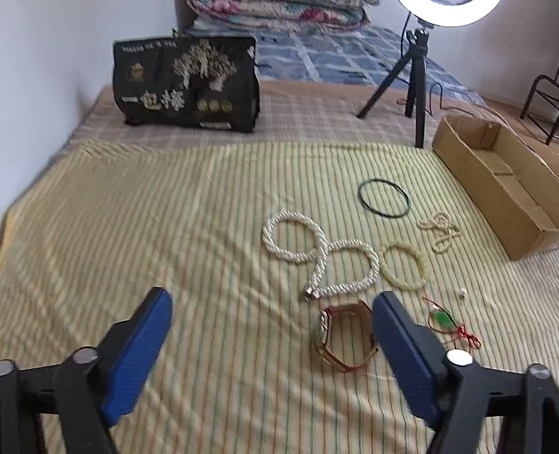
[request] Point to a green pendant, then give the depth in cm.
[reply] x=449, y=322, 26.4 cm
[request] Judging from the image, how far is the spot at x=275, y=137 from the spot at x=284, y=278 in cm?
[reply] Going straight from the spot at x=275, y=137 to the spot at x=284, y=278 covers 24.7 cm.
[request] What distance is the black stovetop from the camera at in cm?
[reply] I can't answer that: there isn't a black stovetop in the photo.
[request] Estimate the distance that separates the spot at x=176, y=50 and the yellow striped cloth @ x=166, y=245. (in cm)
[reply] The real-world distance between the spot at x=176, y=50 and the yellow striped cloth @ x=166, y=245 is approximately 28.9 cm.
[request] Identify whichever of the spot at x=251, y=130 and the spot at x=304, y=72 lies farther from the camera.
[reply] For the spot at x=251, y=130 versus the spot at x=304, y=72, the deeper object is the spot at x=304, y=72.
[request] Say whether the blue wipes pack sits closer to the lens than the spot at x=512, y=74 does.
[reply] I can't spot any blue wipes pack.
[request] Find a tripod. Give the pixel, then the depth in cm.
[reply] x=419, y=52, 40.4 cm
